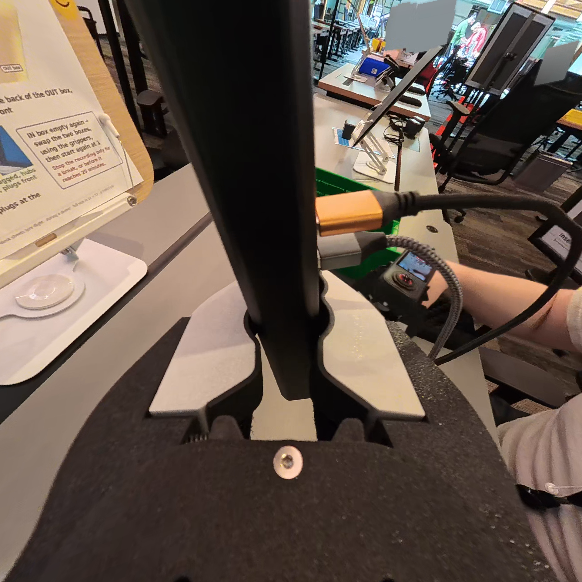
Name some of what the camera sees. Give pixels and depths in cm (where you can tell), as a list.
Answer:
- black cable (491, 200)
- gold plug (348, 212): 6.8 cm
- braided cable (456, 290)
- green bin (333, 184): 57.8 cm
- black hub (239, 157): 4.5 cm
- grey plug (340, 252): 7.6 cm

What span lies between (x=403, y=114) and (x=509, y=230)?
1759 millimetres

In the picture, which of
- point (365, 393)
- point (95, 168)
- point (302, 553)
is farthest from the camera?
point (95, 168)

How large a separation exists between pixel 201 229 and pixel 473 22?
6.969m

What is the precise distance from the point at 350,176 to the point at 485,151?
1525mm

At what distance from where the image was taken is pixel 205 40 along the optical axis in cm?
3.4

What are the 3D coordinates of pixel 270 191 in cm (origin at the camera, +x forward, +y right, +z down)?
(5.0, -0.4, -2.0)

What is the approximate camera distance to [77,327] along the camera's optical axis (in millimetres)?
327

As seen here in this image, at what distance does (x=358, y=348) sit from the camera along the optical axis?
0.081 metres

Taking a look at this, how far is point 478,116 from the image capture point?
7.022 ft

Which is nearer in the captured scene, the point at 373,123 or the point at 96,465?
the point at 96,465

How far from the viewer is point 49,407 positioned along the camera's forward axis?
27.0 centimetres

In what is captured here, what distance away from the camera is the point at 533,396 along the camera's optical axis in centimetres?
53.8

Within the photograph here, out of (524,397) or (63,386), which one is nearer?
(63,386)

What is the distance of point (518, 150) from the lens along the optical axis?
173.8 cm

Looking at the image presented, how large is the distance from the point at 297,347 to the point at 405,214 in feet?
0.193

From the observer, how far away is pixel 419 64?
66.6 centimetres

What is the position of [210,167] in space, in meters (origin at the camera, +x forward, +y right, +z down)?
(0.046, -0.015, -0.023)
